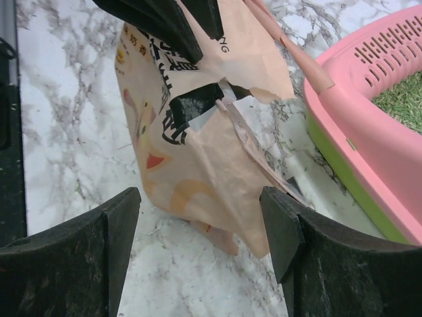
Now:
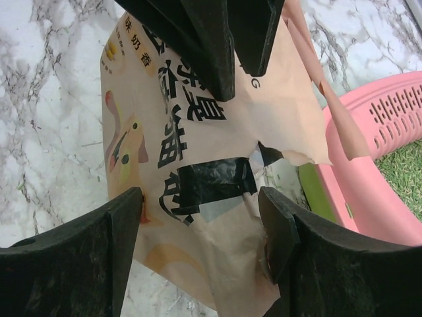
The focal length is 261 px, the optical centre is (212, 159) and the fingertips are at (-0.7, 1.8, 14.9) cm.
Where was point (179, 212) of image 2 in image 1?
[176, 134]
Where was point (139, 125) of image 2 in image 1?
[148, 102]
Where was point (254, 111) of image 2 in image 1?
[225, 67]
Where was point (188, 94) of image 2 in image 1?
[170, 59]
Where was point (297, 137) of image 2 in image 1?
[261, 79]
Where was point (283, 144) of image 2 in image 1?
[248, 83]
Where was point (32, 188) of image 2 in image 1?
[85, 188]
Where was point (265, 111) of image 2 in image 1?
[234, 66]
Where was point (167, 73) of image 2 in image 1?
[152, 46]
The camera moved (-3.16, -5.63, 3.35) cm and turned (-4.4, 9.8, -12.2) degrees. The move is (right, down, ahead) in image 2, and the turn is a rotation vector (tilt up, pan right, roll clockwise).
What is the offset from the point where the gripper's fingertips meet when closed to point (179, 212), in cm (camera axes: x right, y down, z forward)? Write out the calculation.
In image 1: (176, 134)
Lens distortion: small
Corrected for the turn = (176, 134) rotated by (4.4, -9.8, 12.2) degrees = (137, 100)
Parallax in y = 100 - 212 = -112 px
Pixels from centre = 100 - 159 = -59 px
Depth = (focal length * move down - pixels from centre * move ahead) / parallax = (261 * (-5.63) - (-59) * 3.35) / (-112) = (-1469.43 - (-197.65)) / (-112) = -1271.78 / (-112) = 11.4 cm
Right of the camera = (x - centre x) * depth / focal length = (179 - 212) * 11.4 / 261 = -1.4 cm
Down from the camera = (y - centre y) * depth / focal length = (212 - 159) * 11.4 / 261 = 2.3 cm
Offset = (right, down, depth) - fingertips = (-1.4, 2.3, 11.4) - (-0.7, 1.8, 14.9) = (-0.7, 0.5, -3.5) cm
Between the fingers? no
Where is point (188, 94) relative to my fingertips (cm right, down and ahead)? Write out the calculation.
In image 1: (170, 59)
Lens distortion: small
Corrected for the turn = (170, 59) rotated by (4.4, -9.8, 12.2) degrees = (147, 19)
Parallax in y = 19 - 94 = -75 px
Pixels from centre = 19 - 159 = -140 px
Depth = (focal length * move down - pixels from centre * move ahead) / parallax = (261 * (-5.63) - (-140) * 3.35) / (-75) = (-1469.43 - (-469)) / (-75) = -1000.43 / (-75) = 13.3 cm
Right of the camera = (x - centre x) * depth / focal length = (188 - 212) * 13.3 / 261 = -1.2 cm
Down from the camera = (y - centre y) * depth / focal length = (94 - 159) * 13.3 / 261 = -3.3 cm
Offset = (right, down, depth) - fingertips = (-1.2, -3.3, 13.3) - (-0.7, 1.8, 14.9) = (-0.5, -5.1, -1.6) cm
Between the fingers? no
